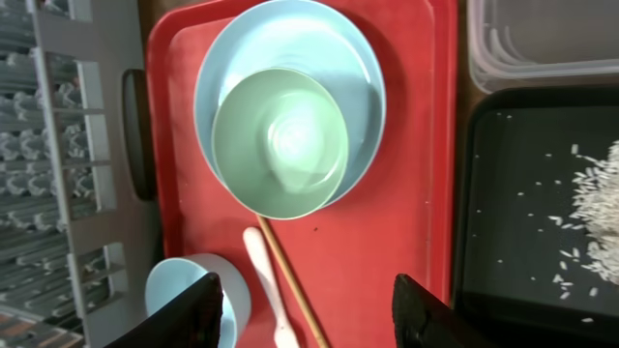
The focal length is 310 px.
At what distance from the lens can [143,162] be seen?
35.4cm

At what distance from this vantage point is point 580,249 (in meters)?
0.220

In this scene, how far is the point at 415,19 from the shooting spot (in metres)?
0.240

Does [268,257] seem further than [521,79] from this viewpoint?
Yes

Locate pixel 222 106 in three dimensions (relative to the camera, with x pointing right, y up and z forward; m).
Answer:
(-0.069, 0.055, 0.259)

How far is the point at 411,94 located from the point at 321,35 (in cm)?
8.9

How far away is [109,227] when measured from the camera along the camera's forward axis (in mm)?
322

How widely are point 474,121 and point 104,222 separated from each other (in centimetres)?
35.2

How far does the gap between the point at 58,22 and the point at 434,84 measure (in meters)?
0.329

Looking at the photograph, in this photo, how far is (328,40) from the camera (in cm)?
26.0

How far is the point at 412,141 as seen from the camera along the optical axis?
0.834 ft

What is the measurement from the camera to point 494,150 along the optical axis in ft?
0.764

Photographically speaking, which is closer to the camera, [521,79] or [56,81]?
[521,79]

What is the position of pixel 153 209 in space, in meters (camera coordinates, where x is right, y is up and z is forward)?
(-0.179, -0.042, 0.365)

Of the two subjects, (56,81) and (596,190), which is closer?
(596,190)

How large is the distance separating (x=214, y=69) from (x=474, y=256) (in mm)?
282

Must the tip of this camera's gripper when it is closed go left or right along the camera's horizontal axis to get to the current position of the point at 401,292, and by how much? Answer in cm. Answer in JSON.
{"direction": "right", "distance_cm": 2.6}

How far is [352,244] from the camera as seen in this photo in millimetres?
286

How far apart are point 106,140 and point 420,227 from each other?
0.314m

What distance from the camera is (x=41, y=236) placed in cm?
44.5

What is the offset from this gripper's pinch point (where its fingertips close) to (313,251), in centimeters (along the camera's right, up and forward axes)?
(0.7, -4.1, 20.7)

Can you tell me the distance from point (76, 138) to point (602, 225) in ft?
1.433

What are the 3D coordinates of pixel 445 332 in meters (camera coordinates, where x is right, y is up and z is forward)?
(0.027, -0.031, 0.061)

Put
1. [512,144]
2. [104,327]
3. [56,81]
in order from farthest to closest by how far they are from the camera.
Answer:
[104,327] > [56,81] > [512,144]

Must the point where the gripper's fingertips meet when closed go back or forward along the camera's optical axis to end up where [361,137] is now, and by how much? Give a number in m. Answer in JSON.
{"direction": "forward", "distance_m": 0.166}

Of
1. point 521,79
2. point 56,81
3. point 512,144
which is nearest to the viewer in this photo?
point 521,79

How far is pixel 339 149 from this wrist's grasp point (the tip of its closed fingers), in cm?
18.8
